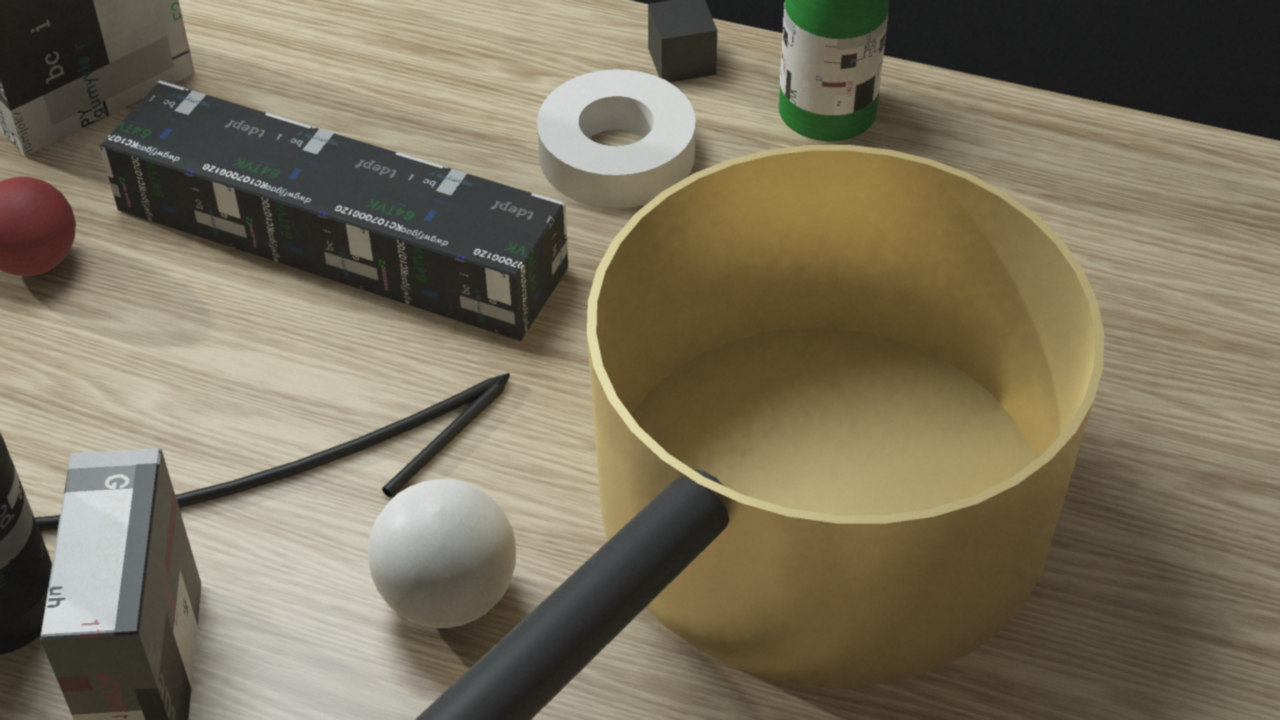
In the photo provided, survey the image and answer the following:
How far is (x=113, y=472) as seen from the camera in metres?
0.628

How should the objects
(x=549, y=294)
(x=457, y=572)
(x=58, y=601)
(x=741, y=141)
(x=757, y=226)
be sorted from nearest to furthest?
(x=58, y=601) < (x=457, y=572) < (x=757, y=226) < (x=549, y=294) < (x=741, y=141)

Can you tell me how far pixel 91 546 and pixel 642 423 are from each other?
0.216m

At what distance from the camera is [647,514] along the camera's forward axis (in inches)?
23.26

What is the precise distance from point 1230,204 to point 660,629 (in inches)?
12.56

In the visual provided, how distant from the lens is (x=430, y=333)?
2.536 feet

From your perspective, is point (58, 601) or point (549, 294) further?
point (549, 294)

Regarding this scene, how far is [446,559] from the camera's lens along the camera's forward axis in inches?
25.41

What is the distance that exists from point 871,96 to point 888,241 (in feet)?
0.422

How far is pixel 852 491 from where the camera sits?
2.343 feet

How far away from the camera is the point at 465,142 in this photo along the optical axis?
84.7 cm

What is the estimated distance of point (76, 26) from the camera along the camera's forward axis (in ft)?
2.689

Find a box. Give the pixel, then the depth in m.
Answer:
[122,591], 0.598 m

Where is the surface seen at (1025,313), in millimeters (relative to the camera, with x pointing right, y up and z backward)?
(138, 17, -703)

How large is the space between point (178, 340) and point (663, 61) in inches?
9.69

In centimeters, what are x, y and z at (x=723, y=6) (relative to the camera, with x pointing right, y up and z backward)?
(5.4, 23.0, -127.5)

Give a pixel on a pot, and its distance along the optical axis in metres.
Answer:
(818, 401), 0.743 metres

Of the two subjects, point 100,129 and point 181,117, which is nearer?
point 181,117

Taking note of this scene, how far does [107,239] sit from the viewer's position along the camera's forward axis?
2.654ft
